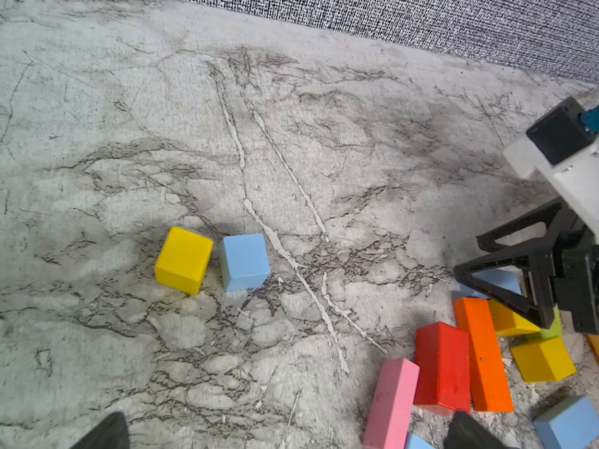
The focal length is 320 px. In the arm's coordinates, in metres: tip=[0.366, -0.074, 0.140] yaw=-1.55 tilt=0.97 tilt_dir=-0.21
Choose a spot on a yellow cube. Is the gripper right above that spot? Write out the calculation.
Yellow cube: at (183, 259)
Going straight down, the gripper lands at: (218, 420)
Gap right in the image ≈ -0.034 m
Gap up in the image ≈ 0.087 m
Image right, in the arm's axes = (cos(yaw), sin(yaw)) = (cos(-1.55), sin(-1.55)) = (0.021, -1.000)
Image up, in the arm's axes = (-sin(yaw), cos(yaw)) = (1.000, 0.021)
Move = gap right × image right + gap up × image up = -0.034 × (0.021, -1.000) + 0.087 × (1.000, 0.021) = (0.086, 0.036) m
Goal = tip + move = (0.366, -0.074) + (0.086, 0.036) = (0.452, -0.038) m
Distance to move = √(0.086² + 0.036²) = 0.093 m
Lined up (within 0.02 m)? 0.093 ≥ 0.02, so no
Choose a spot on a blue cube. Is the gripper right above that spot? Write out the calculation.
Blue cube: at (244, 255)
Going straight down, the gripper lands at: (218, 420)
Gap right in the image ≈ 0.006 m
Gap up in the image ≈ 0.094 m
Image right, in the arm's axes = (cos(yaw), sin(yaw)) = (cos(-1.55), sin(-1.55)) = (0.021, -1.000)
Image up, in the arm's axes = (-sin(yaw), cos(yaw)) = (1.000, 0.021)
Move = gap right × image right + gap up × image up = 0.006 × (0.021, -1.000) + 0.094 × (1.000, 0.021) = (0.094, -0.004) m
Goal = tip + move = (0.366, -0.074) + (0.094, -0.004) = (0.460, -0.078) m
Distance to move = √(0.094² + (-0.004)²) = 0.094 m
Lined up (within 0.02 m)? 0.094 ≥ 0.02, so no
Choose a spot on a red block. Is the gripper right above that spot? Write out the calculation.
Red block: at (442, 343)
Going straight down, the gripper lands at: (218, 420)
Gap right in the image ≈ 0.160 m
Gap up in the image ≈ 0.048 m
Image right, in the arm's axes = (cos(yaw), sin(yaw)) = (cos(-1.55), sin(-1.55)) = (0.021, -1.000)
Image up, in the arm's axes = (-sin(yaw), cos(yaw)) = (1.000, 0.021)
Move = gap right × image right + gap up × image up = 0.160 × (0.021, -1.000) + 0.048 × (1.000, 0.021) = (0.051, -0.159) m
Goal = tip + move = (0.366, -0.074) + (0.051, -0.159) = (0.417, -0.233) m
Distance to move = √(0.051² + (-0.159)²) = 0.167 m
Lined up (within 0.02 m)? 0.167 ≥ 0.02, so no
